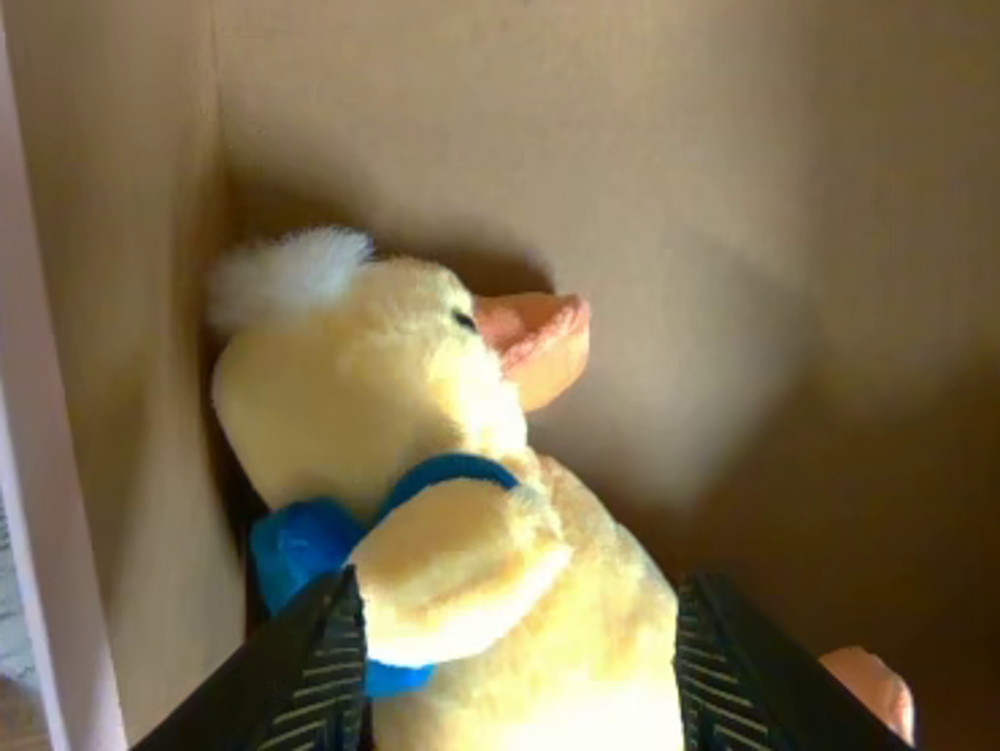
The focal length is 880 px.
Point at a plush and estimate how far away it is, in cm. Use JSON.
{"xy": [382, 371], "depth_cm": 14.0}
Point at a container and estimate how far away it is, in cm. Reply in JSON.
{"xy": [898, 90], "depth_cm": 18.8}
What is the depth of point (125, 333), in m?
0.109
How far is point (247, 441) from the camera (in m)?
0.144
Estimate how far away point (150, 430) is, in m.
0.115
